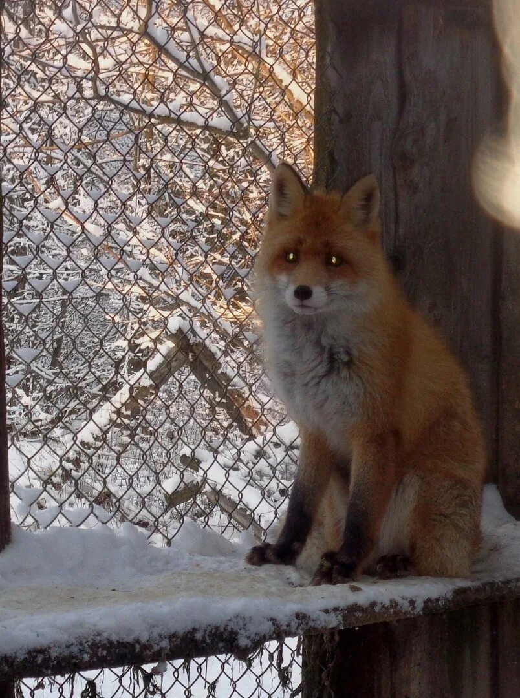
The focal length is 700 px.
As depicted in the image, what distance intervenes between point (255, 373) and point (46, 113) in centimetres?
245

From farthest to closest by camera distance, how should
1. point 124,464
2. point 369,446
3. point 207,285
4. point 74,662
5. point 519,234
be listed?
point 124,464 > point 207,285 > point 519,234 > point 369,446 > point 74,662

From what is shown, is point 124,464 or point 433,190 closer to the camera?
point 433,190

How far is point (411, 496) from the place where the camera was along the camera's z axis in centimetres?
224

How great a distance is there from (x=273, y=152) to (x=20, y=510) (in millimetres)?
2555

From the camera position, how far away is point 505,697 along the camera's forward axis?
2.47m

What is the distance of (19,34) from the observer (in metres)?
2.40

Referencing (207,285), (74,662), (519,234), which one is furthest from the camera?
(207,285)

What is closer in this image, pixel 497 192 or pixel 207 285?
pixel 497 192

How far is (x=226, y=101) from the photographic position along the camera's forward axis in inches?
173

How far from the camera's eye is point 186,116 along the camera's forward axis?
4371 mm

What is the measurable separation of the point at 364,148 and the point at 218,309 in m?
2.32

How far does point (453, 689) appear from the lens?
7.88 feet

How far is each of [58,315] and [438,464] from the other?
1.61 metres

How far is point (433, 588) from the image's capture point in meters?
2.00

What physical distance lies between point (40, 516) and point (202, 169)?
314cm

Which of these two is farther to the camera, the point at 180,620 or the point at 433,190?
the point at 433,190

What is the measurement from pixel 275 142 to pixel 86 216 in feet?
7.41

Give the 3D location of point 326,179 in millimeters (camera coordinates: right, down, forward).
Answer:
(265, -676, 2781)

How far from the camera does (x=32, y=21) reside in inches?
154

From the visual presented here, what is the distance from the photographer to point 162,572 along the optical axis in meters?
2.25

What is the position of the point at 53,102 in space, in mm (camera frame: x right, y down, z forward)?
(-1353, -1615, 4555)

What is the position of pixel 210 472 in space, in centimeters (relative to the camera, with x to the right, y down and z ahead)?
(-41, 101, 573)
